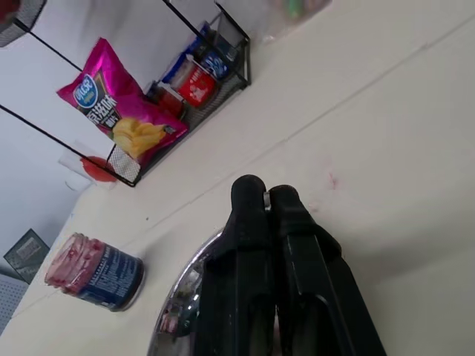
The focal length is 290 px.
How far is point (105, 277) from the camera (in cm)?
27.8
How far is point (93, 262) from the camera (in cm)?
27.5
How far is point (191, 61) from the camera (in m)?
0.449
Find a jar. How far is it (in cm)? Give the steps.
Location: (93, 272)
Edges: (56, 255), (137, 292)
Span in pixels = sqrt((137 - 56)**2 + (292 - 255)**2) = 89 px
True span ~ 8.9 cm
Distance from the camera = focal length * true span / span in pixels = 290 * 8.9 / 89 = 29.0 cm
